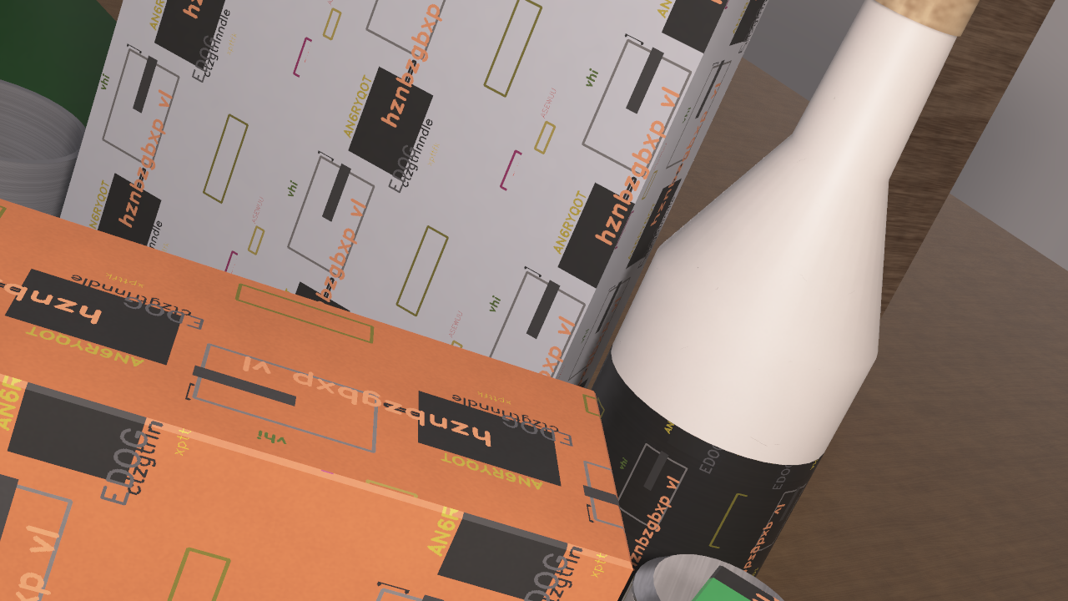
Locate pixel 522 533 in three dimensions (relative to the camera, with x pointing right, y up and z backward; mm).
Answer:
(-2, -37, -239)

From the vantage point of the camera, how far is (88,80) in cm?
92.1

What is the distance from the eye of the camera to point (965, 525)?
283.3 centimetres

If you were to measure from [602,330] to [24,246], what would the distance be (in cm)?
29.3

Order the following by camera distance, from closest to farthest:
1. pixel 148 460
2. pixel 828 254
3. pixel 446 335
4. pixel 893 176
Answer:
pixel 148 460 < pixel 828 254 < pixel 446 335 < pixel 893 176

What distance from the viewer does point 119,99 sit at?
53.7cm

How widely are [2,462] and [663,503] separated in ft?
0.863

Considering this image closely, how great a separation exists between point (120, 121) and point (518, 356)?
171 millimetres

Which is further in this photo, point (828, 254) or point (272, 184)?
point (272, 184)

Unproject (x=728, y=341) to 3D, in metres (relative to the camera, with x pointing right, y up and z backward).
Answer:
(0.057, -0.012, -0.437)

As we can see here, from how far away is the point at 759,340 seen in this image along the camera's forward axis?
434 mm

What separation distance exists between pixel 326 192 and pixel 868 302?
0.616ft

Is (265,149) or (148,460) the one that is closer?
(148,460)

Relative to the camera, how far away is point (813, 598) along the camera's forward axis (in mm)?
2362

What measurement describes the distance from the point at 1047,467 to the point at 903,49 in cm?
306.0

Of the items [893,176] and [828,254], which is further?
[893,176]

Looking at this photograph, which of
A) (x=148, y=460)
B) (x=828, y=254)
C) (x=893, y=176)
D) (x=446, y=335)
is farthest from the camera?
(x=893, y=176)

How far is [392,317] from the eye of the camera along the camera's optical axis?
1.689 ft

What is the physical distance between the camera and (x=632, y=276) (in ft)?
1.729

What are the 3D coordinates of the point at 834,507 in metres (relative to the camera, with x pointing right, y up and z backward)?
(0.541, -0.371, -2.683)

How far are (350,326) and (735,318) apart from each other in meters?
0.182

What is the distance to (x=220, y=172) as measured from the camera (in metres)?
0.528

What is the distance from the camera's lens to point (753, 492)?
0.456m
